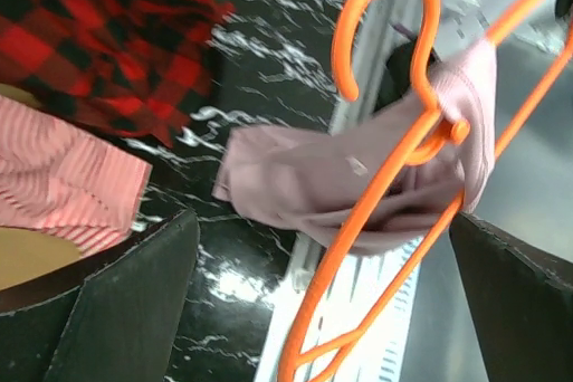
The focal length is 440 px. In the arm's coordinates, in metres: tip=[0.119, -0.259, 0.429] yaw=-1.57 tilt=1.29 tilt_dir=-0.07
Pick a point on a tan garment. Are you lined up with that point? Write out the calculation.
Tan garment: at (12, 257)
Going straight down, the gripper lands at: (241, 317)
Error right in the picture: about -0.233 m
Error up in the picture: about 0.041 m
Picture right, in the arm's axes = (cos(yaw), sin(yaw)) = (cos(-1.57), sin(-1.57)) = (0.001, -1.000)
Picture up, in the arm's axes = (-sin(yaw), cos(yaw)) = (1.000, 0.001)
Move = error right * picture right + error up * picture up = -0.233 * (0.001, -1.000) + 0.041 * (1.000, 0.001) = (0.041, 0.233) m
New position = tip + move = (0.119, -0.259) + (0.041, 0.233) = (0.160, -0.026) m
Length of the move = sqrt(0.041^2 + 0.233^2) = 0.237 m
Lined up (within 0.02 m)? 0.237 >= 0.02, so no
